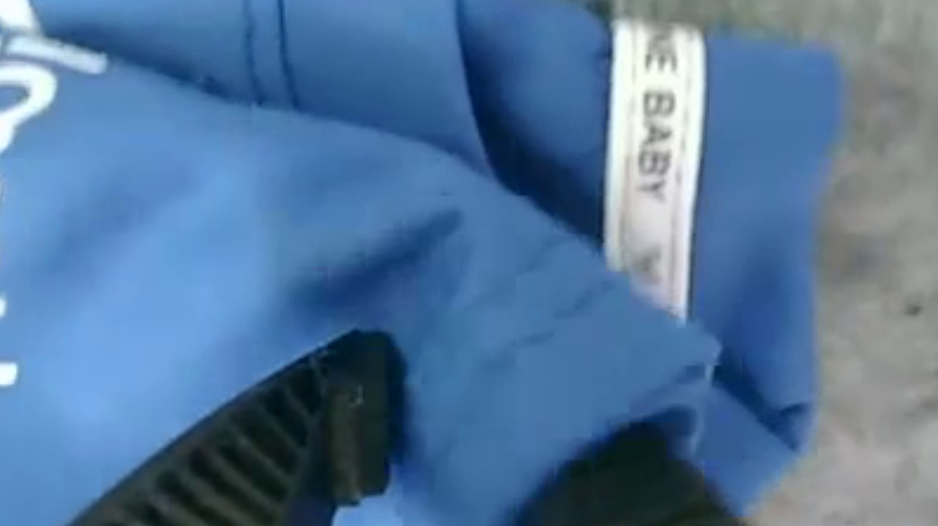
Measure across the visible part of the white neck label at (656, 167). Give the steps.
True size ≈ 1.2 cm
Edge pixels: (607, 165), (699, 169)
Size in the image = √((699 − 607)² + (169 − 165)²) = 92 px
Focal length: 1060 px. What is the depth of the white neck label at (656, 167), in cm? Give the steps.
Depth = focal length × true size ÷ size in the image = 1060 × 1.2 ÷ 92 = 13.8 cm
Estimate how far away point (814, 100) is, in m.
0.129
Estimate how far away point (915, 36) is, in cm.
13.8
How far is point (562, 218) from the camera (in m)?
0.126
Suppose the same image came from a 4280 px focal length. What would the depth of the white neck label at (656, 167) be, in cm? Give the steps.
Depth = focal length × true size ÷ size in the image = 4280 × 1.2 ÷ 92 = 55.8 cm
